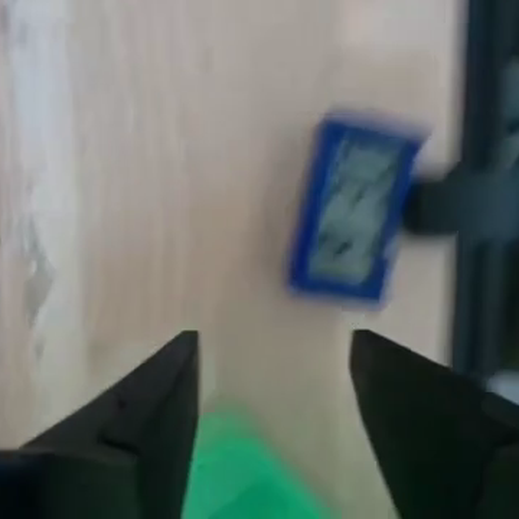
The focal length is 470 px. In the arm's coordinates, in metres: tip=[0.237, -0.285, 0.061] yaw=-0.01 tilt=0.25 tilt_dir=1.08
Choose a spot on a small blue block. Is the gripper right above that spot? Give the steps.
Small blue block: at (365, 153)
Going straight down, the gripper lands at: (236, 291)
Gap right in the image ≈ 0.045 m
Gap up in the image ≈ 0.050 m
Image right, in the arm's axes = (cos(yaw), sin(yaw)) = (cos(-0.01), sin(-0.01)) = (1.000, -0.010)
Image up, in the arm's axes = (-sin(yaw), cos(yaw)) = (0.010, 1.000)
Move = gap right × image right + gap up × image up = 0.045 × (1.000, -0.010) + 0.050 × (0.010, 1.000) = (0.045, 0.050) m
New position = tip + move = (0.237, -0.285) + (0.045, 0.050) = (0.282, -0.235) m
Distance to move = √(0.045² + 0.050²) = 0.067 m
Lined up (within 0.02 m)? 0.067 ≥ 0.02, so no
